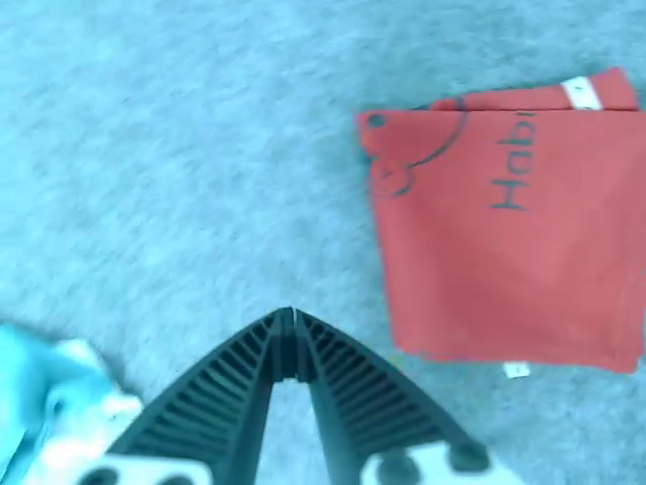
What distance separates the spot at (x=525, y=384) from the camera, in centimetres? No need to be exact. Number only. 28
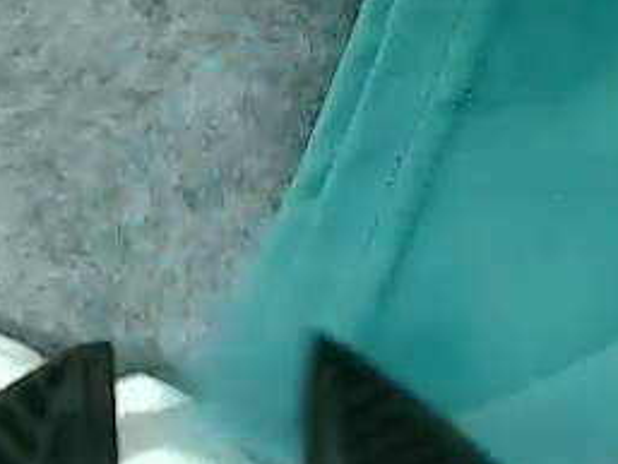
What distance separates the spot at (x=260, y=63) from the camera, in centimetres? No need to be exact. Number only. 21
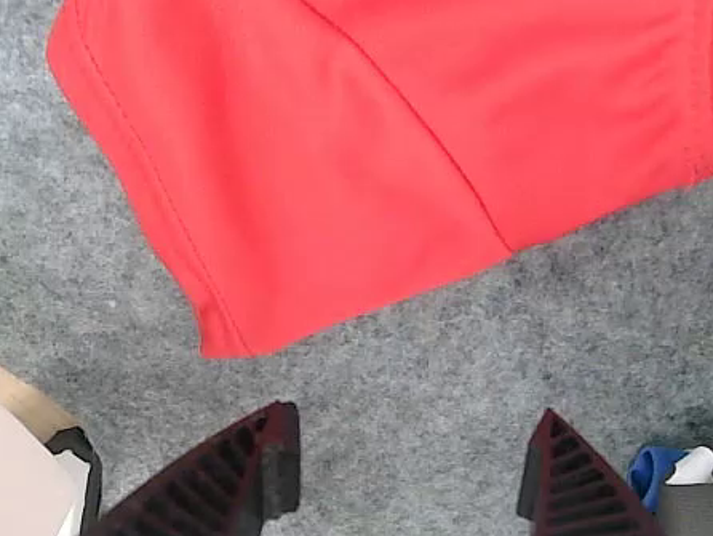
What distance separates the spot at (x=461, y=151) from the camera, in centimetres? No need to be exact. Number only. 20
